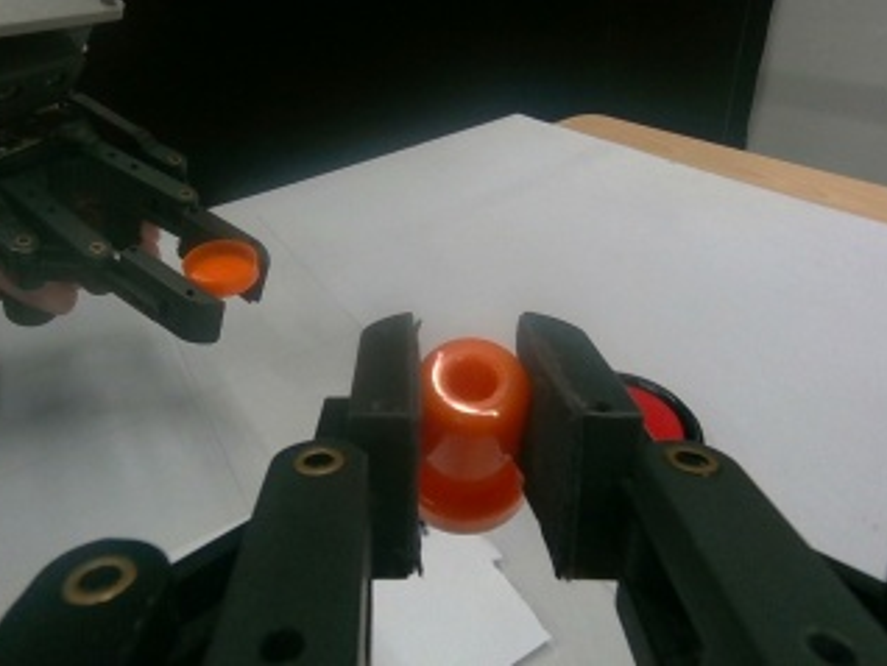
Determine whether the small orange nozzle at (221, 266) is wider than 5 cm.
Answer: no
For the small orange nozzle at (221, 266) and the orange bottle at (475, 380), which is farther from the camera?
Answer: small orange nozzle
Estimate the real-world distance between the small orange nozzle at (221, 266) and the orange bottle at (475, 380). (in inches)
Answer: 6.1
